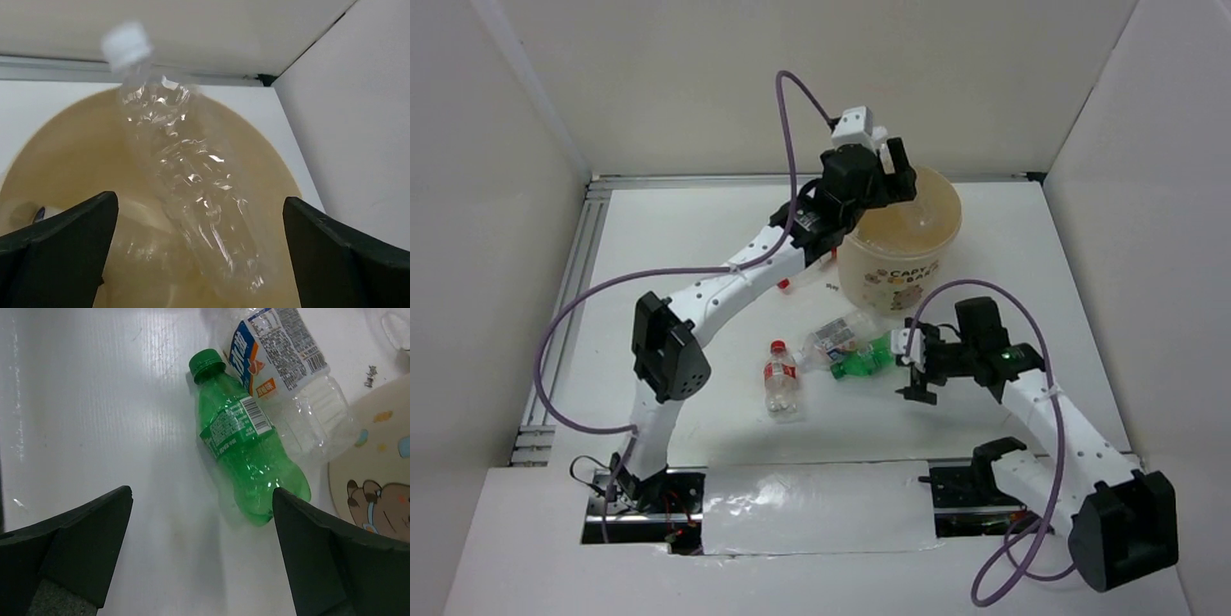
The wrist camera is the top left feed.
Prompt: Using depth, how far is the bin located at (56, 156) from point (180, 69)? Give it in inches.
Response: 17.0

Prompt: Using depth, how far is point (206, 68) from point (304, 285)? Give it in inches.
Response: 22.9

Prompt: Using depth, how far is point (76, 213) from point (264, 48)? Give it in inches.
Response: 23.7

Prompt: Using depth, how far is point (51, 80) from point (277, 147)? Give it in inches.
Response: 17.1

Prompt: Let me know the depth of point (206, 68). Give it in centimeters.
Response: 64.6

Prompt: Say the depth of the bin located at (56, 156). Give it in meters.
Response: 0.234

